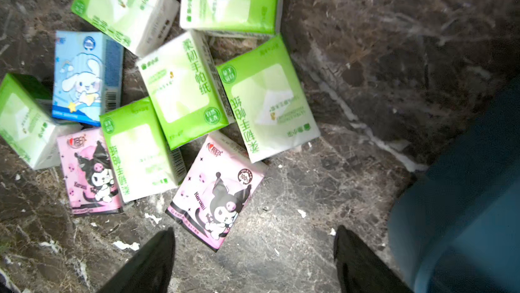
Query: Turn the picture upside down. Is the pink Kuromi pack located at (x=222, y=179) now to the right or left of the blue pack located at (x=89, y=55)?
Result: Left
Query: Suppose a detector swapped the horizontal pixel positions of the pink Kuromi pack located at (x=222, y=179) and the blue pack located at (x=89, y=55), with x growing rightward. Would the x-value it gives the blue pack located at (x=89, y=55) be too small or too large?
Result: Too large
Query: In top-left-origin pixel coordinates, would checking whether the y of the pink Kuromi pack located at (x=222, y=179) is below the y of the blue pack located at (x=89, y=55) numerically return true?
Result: No
